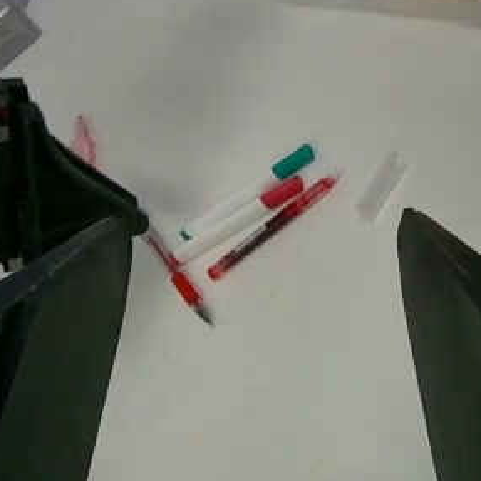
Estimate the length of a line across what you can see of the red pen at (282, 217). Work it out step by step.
Physical size: about 11.8 cm
Edges: (210, 275), (339, 173)
Size in pixels = sqrt((339 - 210)^2 + (275 - 173)^2) = 164 px
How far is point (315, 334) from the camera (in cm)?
40.5
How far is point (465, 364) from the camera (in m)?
0.09
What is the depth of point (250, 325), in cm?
43.7
